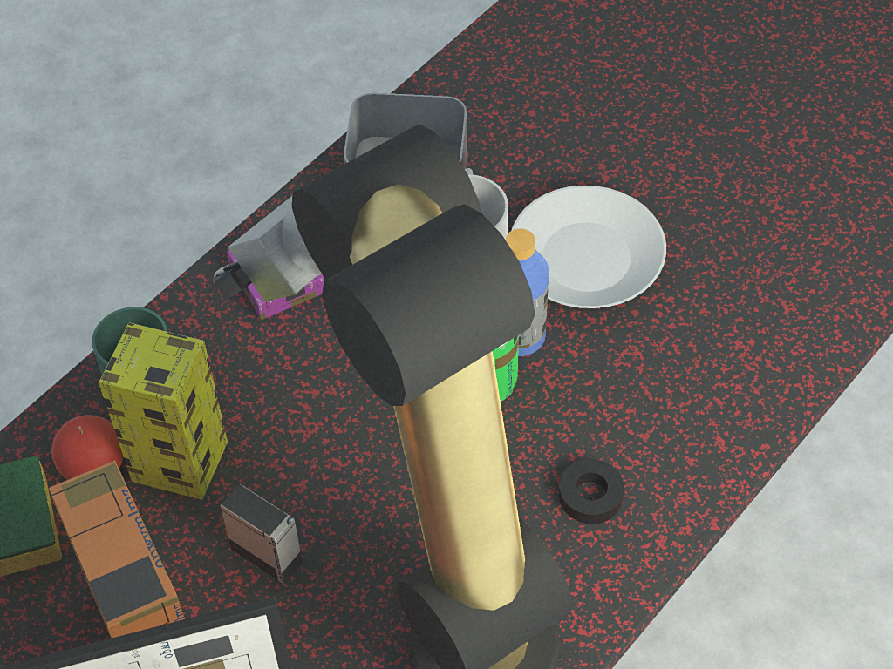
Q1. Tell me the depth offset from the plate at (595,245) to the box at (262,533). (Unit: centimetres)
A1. -30 cm

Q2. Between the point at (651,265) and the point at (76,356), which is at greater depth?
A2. the point at (76,356)

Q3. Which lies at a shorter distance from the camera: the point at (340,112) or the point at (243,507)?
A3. the point at (243,507)

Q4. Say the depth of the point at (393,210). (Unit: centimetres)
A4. 129 cm

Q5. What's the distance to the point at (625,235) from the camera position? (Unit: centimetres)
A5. 189 cm

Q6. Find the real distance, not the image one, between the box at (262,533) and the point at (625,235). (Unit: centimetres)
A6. 57 cm

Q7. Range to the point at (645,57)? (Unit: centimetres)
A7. 206 cm

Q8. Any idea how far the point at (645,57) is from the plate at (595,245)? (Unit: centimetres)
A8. 31 cm

